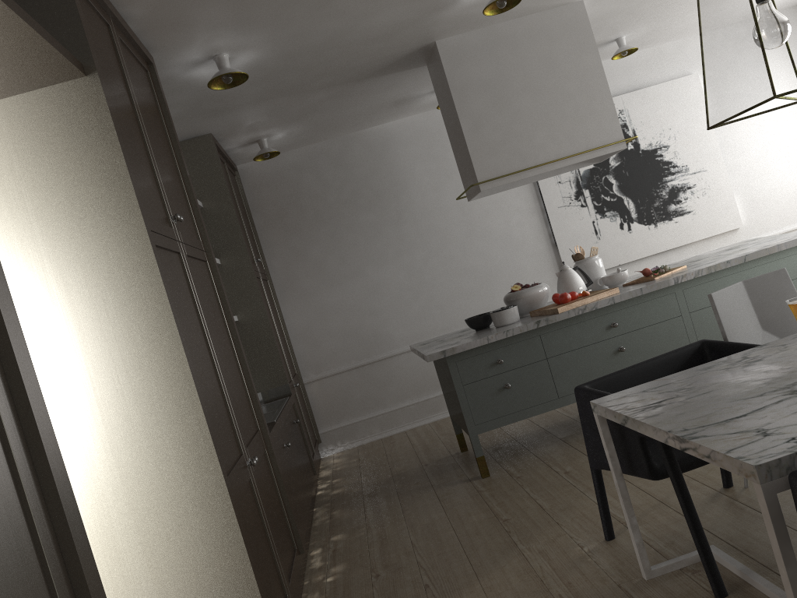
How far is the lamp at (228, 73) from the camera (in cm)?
323.2
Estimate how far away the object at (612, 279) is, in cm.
409.5
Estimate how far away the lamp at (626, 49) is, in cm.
509.2
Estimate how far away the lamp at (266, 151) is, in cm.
487.5
